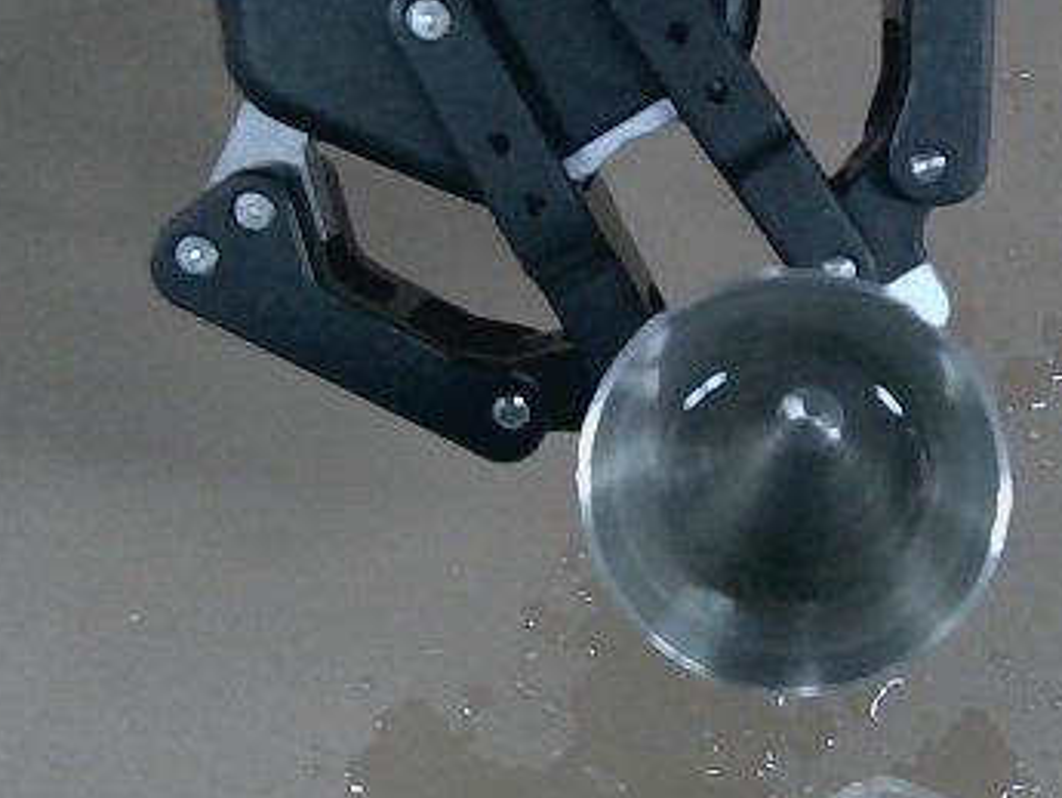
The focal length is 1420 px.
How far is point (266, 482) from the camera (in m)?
0.387
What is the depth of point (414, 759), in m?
0.379
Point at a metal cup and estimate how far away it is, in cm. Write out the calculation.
Pixel: (795, 476)
Opposite edges: (589, 534), (1001, 431)
Apparent span = sqrt((1001 - 589)^2 + (534 - 431)^2) = 425 px
Physical span: about 5.0 cm
Distance from the camera = focal length * physical span / apparent span = 1420 * 5.0 / 425 = 16.7 cm
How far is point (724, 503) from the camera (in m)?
0.183
